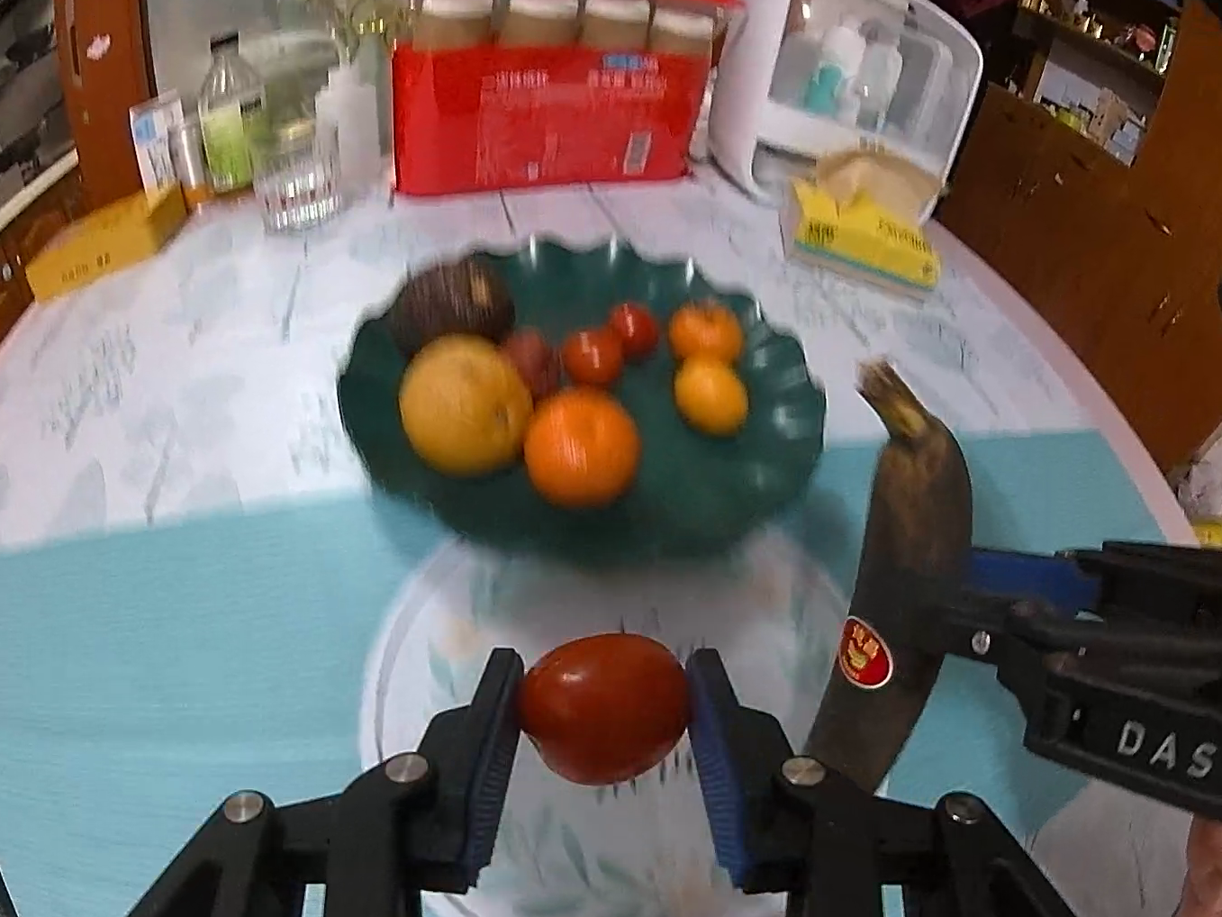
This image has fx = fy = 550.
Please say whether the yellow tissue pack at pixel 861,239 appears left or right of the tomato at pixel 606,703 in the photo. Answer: right
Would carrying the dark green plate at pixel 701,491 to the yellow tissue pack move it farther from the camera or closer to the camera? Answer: farther
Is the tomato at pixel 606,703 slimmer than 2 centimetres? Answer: no
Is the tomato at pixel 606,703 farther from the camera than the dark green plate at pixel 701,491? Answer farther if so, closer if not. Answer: closer
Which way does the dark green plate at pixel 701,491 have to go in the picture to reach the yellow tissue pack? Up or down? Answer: up
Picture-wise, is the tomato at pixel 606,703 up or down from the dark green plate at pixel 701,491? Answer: down
